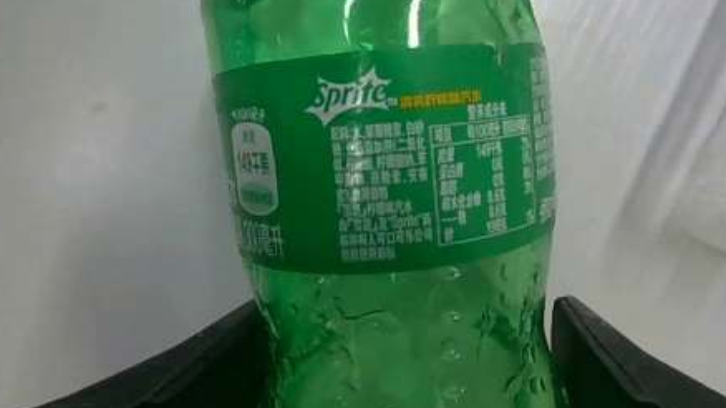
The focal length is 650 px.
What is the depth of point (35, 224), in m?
0.173
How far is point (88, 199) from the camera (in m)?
0.172
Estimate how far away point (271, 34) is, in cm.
9.4
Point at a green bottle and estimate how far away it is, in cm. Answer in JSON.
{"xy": [396, 282], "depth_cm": 9.6}
